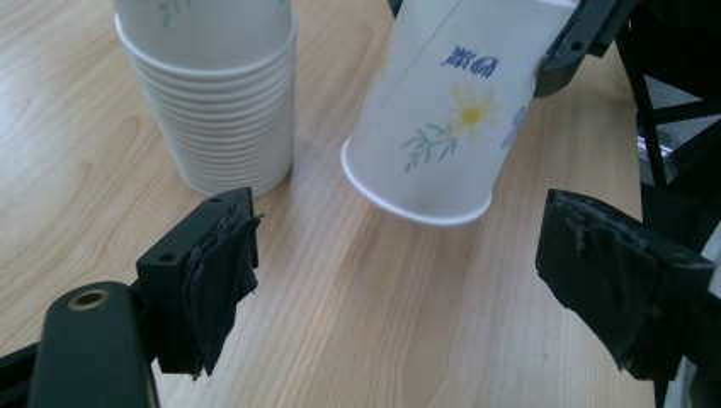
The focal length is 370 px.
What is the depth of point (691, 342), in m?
0.063
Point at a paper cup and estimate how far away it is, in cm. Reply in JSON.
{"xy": [449, 96], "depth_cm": 12.3}
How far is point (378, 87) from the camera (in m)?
0.139
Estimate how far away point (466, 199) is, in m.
0.148
